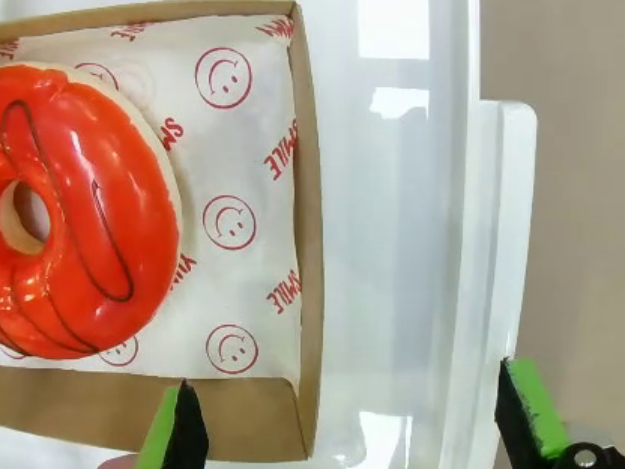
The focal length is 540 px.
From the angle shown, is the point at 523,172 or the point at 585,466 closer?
the point at 585,466

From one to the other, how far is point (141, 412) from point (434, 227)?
0.12 meters

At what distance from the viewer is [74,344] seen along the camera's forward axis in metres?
0.15

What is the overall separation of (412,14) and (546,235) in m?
0.08

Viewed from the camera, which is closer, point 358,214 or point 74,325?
point 74,325

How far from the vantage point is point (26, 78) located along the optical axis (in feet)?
0.43

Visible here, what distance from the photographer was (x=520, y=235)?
5.70 inches

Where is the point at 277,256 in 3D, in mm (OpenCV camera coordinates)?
(-11, 7, 171)

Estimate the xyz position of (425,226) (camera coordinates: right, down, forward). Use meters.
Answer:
(0.035, -0.002, 0.165)

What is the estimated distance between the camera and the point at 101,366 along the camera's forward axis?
185 millimetres

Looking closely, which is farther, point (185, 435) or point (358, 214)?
point (358, 214)

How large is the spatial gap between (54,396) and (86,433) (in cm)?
2.2

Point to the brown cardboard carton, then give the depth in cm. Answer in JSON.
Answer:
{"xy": [305, 206], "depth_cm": 15.9}

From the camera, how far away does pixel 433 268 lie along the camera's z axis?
6.60 inches

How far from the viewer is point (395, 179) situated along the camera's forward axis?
0.531 ft

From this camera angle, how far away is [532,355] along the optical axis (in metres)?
0.18

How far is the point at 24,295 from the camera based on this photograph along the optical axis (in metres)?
0.14

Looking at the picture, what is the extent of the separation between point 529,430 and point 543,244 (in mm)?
81
